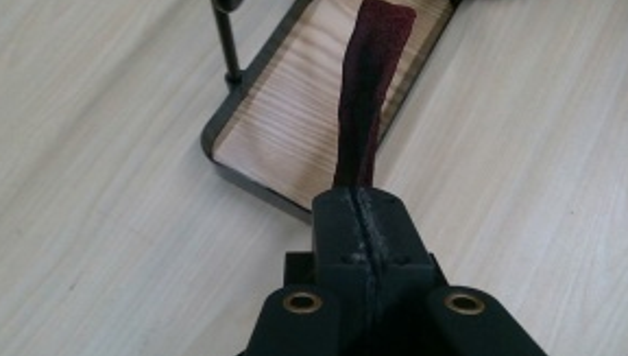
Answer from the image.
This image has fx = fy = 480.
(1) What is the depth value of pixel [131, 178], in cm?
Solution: 30.9 cm
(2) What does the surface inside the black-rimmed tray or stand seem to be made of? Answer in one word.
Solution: Wood
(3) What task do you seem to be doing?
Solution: You seem to be moving a dark red strip of material at a small wooden stand with a black frame.
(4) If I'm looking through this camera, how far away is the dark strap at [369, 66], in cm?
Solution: 13.1 cm
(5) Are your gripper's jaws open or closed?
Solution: Closed on a strip
